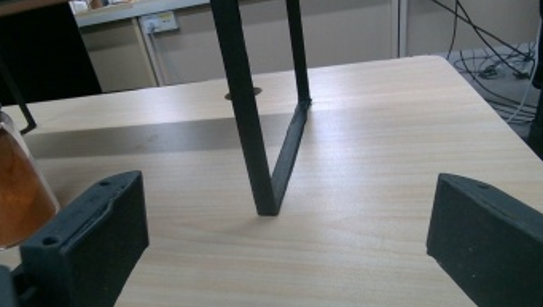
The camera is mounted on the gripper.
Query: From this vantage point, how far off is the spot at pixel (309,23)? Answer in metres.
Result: Maybe 1.402 m.
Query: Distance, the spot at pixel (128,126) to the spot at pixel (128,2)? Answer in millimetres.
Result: Best guess: 1279 mm.
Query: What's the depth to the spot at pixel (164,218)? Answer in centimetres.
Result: 21.2 cm.
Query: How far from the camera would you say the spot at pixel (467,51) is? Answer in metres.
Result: The spot at pixel (467,51) sits about 1.385 m away.
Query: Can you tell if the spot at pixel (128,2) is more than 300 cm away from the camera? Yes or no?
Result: no
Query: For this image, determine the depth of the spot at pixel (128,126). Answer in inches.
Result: That's 15.3 in.
